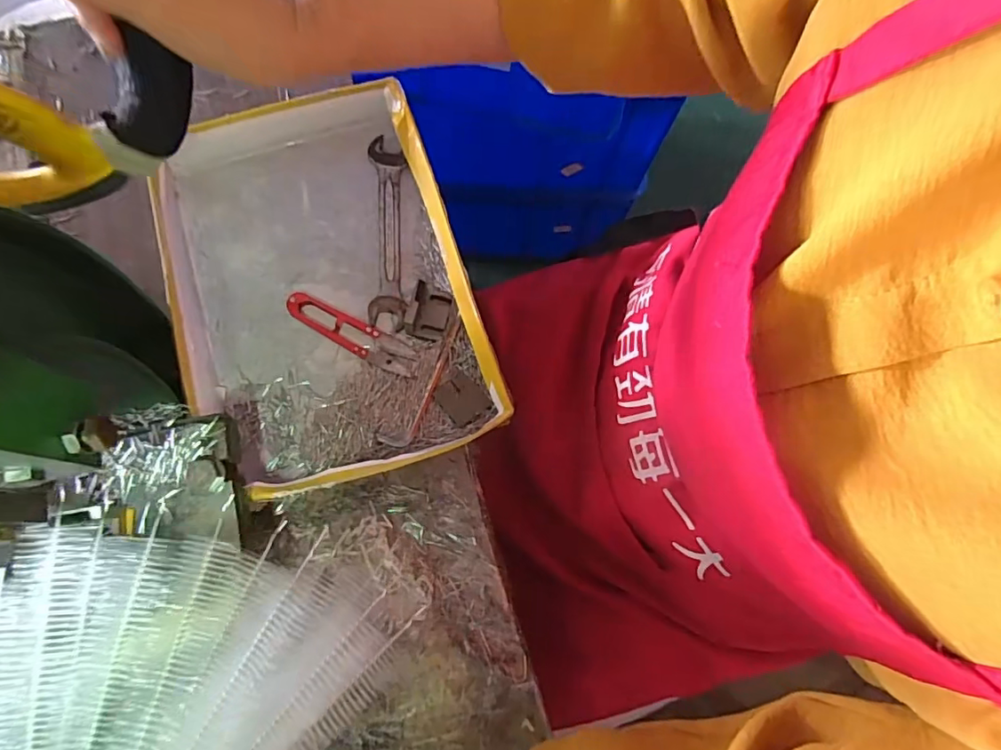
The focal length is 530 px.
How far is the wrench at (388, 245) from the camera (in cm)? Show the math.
Edge pixels: (386, 137), (386, 328)
True span across the view ≈ 16.0 cm
Span in the image = 328 - 137 = 191 px
Depth = focal length * true span / span in the image = 530 * 16.0 / 191 = 44.4 cm
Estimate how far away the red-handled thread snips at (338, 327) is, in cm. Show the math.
Edge pixels: (286, 299), (415, 364)
True span across the view ≈ 11.3 cm
Span in the image = sqrt((415 - 286)^2 + (364 - 299)^2) = 144 px
Depth = focal length * true span / span in the image = 530 * 11.3 / 144 = 41.6 cm
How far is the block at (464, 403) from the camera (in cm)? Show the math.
Edge pixels: (444, 379), (483, 424)
True span across the view ≈ 4.5 cm
Span in the image = sqrt((483 - 444)^2 + (424 - 379)^2) = 60 px
Depth = focal length * true span / span in the image = 530 * 4.5 / 60 = 39.8 cm
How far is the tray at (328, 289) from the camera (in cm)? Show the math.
Edge pixels: (249, 109), (372, 477)
True span across the view ≈ 30.7 cm
Span in the image = sqrt((372 - 249)^2 + (477 - 109)^2) = 388 px
Depth = focal length * true span / span in the image = 530 * 30.7 / 388 = 41.9 cm
